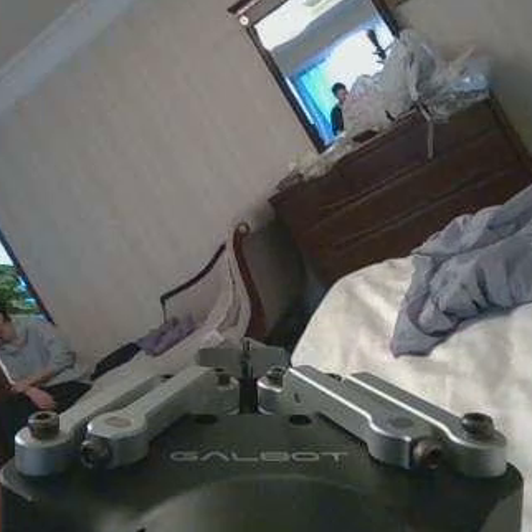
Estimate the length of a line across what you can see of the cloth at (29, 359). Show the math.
Real size ≈ 37.5 cm
Endpoints: (8, 375), (61, 337)
Size in pixels = sqrt((61 - 8)^2 + (375 - 337)^2) = 65 px
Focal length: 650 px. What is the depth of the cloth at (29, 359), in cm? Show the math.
Distance = focal length * real size / size in pixels = 650 * 37.5 / 65 = 375.0 cm
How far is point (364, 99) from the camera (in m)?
3.231
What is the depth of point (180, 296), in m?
4.205
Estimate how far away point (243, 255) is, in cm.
321.9
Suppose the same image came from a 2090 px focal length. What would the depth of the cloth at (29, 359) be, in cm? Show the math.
Distance = focal length * real size / size in pixels = 2090 * 37.5 / 65 = 1205.8 cm
